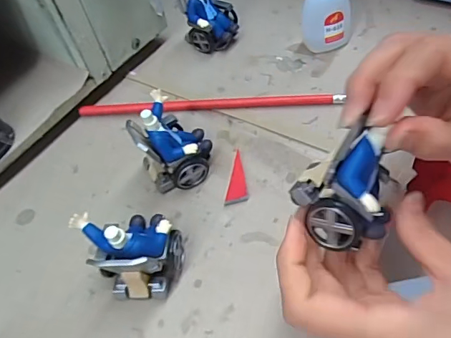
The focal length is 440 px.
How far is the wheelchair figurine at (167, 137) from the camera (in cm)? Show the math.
Edges: (129, 119), (199, 185)
Actual size ≈ 6.9 cm
Size in pixels = √((199 - 129)² + (185 - 119)²) = 96 px
Depth = focal length × actual size / size in pixels = 440 × 6.9 / 96 = 31.6 cm
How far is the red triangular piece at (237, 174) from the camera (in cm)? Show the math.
Edges: (239, 150), (226, 205)
Actual size ≈ 4.2 cm
Size in pixels = √((239 - 226)² + (205 - 150)²) = 57 px
Depth = focal length × actual size / size in pixels = 440 × 4.2 / 57 = 32.4 cm
